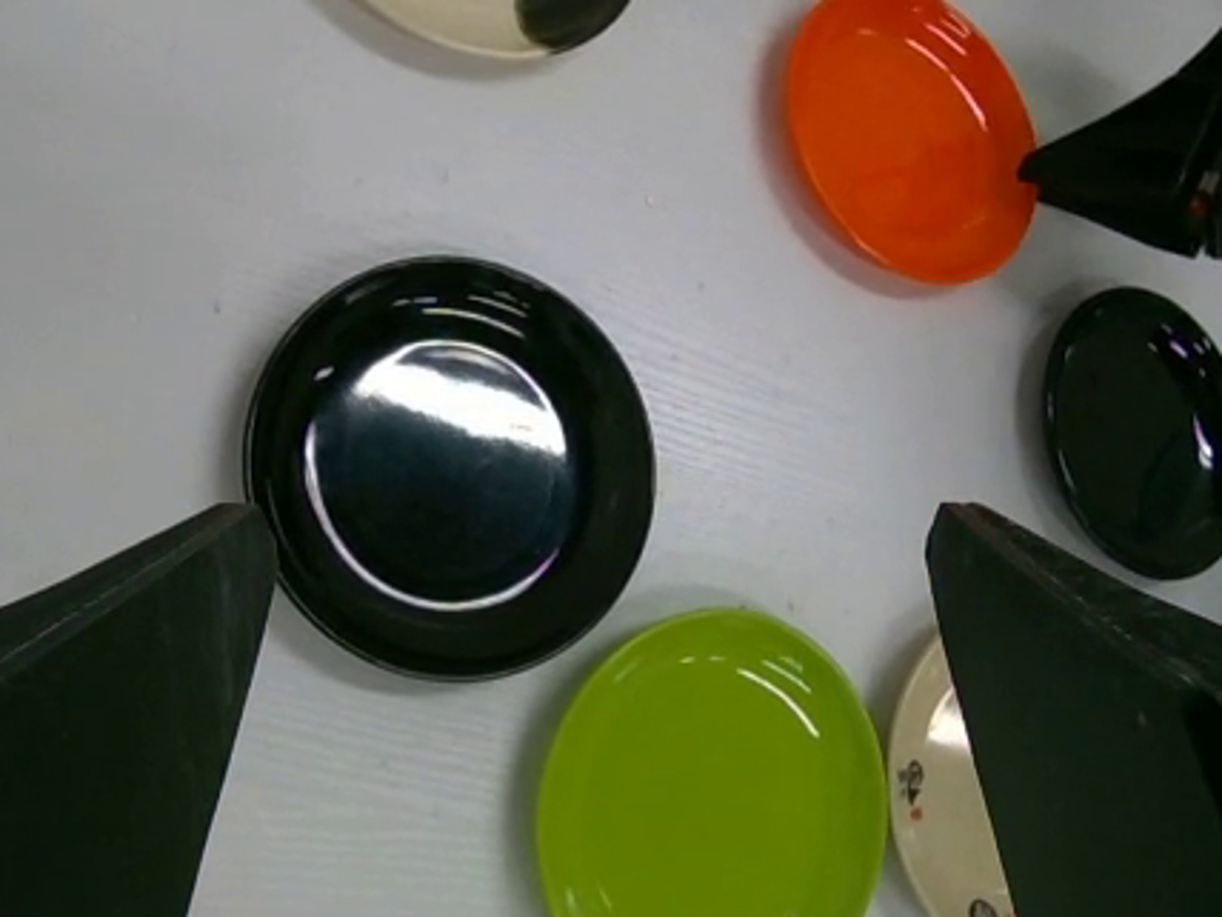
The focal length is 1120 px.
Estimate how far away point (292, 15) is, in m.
0.408
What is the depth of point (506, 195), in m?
0.435
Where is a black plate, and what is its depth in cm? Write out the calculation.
Location: (449, 458)
Opposite edges: (376, 269), (526, 664)
Apparent span = √((526 - 376)² + (664 - 269)²) = 423 px
True span ≈ 14.8 cm
Distance from the camera = focal length × true span / apparent span = 1120 × 14.8 / 423 = 39.2 cm
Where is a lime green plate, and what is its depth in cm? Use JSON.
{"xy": [709, 815], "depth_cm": 42.2}
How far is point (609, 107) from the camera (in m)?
0.464
